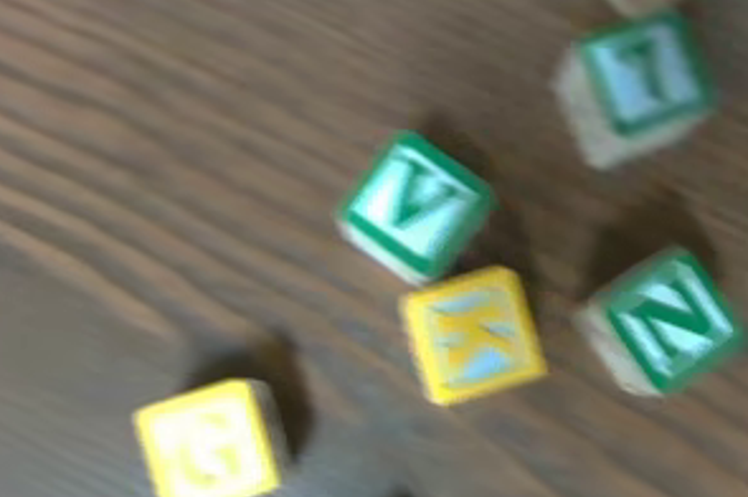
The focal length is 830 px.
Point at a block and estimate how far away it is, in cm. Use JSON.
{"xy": [412, 216], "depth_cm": 21.9}
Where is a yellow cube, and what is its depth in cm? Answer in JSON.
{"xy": [477, 356], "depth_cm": 21.7}
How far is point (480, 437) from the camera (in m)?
0.25
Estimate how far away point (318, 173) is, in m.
0.25
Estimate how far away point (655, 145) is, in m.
0.25
